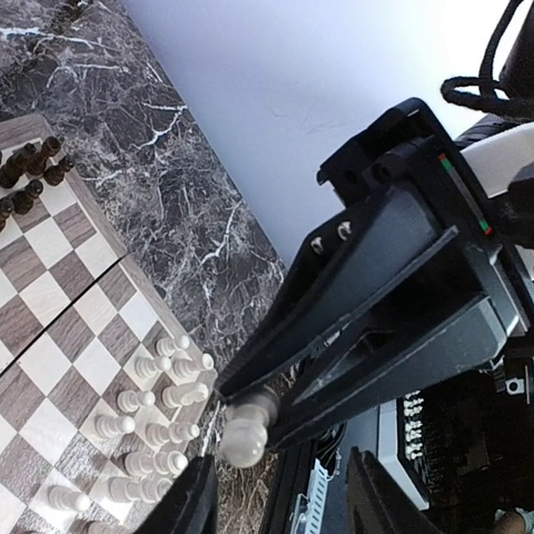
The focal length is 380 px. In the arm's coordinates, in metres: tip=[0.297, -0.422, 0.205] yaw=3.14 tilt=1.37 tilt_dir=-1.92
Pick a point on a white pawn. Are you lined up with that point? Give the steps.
White pawn: at (131, 401)
Going straight down, the gripper lands at: (24, 479)
Error right in the image ≈ 0.056 m
Error up in the image ≈ 0.074 m
Image right, in the arm's axes = (cos(yaw), sin(yaw)) = (cos(3.14), sin(3.14)) = (-1.000, 0.002)
Image up, in the arm's axes = (-sin(yaw), cos(yaw)) = (-0.002, -1.000)
Move = error right × image right + error up × image up = 0.056 × (-1.000, 0.002) + 0.074 × (-0.002, -1.000) = (-0.056, -0.074) m
Target = tip + move = (0.297, -0.422) + (-0.056, -0.074) = (0.241, -0.496) m
Distance to move = √((-0.056)² + (-0.074)²) = 0.093 m
Lined up (within 0.02 m)? 0.093 ≥ 0.02, so no
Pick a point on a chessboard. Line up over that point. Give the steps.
Chessboard: at (45, 323)
Going straight down, the gripper lands at: (24, 479)
Error right in the image ≈ -0.018 m (measured in the arm's xy plane; from this camera angle, the point appears right of the landing spot)
Error up in the image ≈ 0.097 m
Image right, in the arm's axes = (cos(yaw), sin(yaw)) = (cos(3.14), sin(3.14)) = (-1.000, 0.002)
Image up, in the arm's axes = (-sin(yaw), cos(yaw)) = (-0.002, -1.000)
Move = error right × image right + error up × image up = -0.018 × (-1.000, 0.002) + 0.097 × (-0.002, -1.000) = (0.018, -0.097) m
Target = tip + move = (0.297, -0.422) + (0.018, -0.097) = (0.315, -0.519) m
Distance to move = √(0.018² + (-0.097)²) = 0.099 m
Lined up to begin with (within 0.02 m)? 0.099 ≥ 0.02, so no
